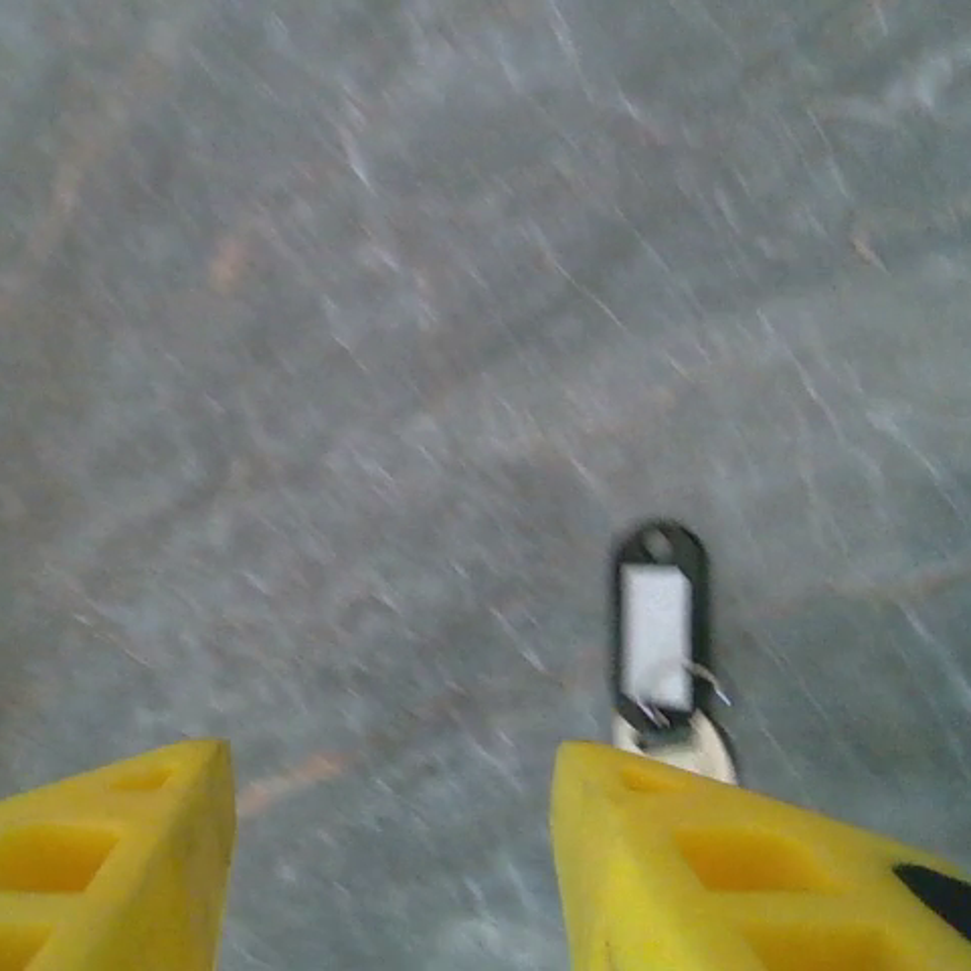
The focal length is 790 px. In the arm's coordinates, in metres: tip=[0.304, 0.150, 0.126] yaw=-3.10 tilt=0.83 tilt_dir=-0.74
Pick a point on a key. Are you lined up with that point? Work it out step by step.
Key: pixel (658, 634)
Spot straight below the gripper: (678, 670)
Error right in the image ≈ -0.005 m
Error up in the image ≈ 0.007 m
Image right, in the arm's axes = (cos(yaw), sin(yaw)) = (cos(-3.10), sin(-3.10)) = (-0.999, -0.042)
Image up, in the arm's axes = (-sin(yaw), cos(yaw)) = (0.042, -0.999)
Move = error right × image right + error up × image up = -0.005 × (-0.999, -0.042) + 0.007 × (0.042, -0.999) = (0.005, -0.007) m
New position = tip + move = (0.304, 0.150) + (0.005, -0.007) = (0.309, 0.143) m
Length of the move = √(0.005² + (-0.007)²) = 0.009 m
Lined up (within 0.02 m)? 0.009 < 0.02, so yes
